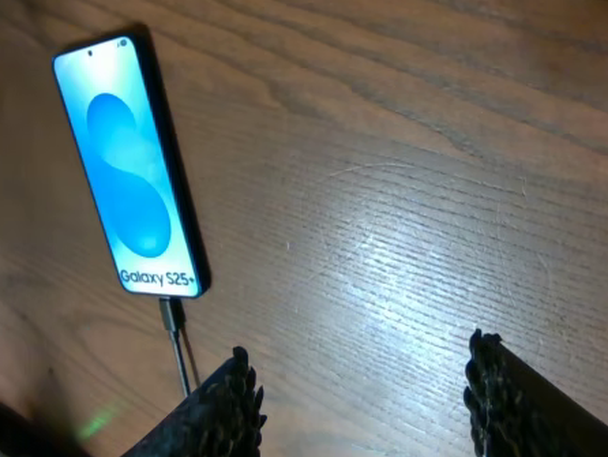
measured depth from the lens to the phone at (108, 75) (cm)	25
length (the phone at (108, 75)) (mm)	156
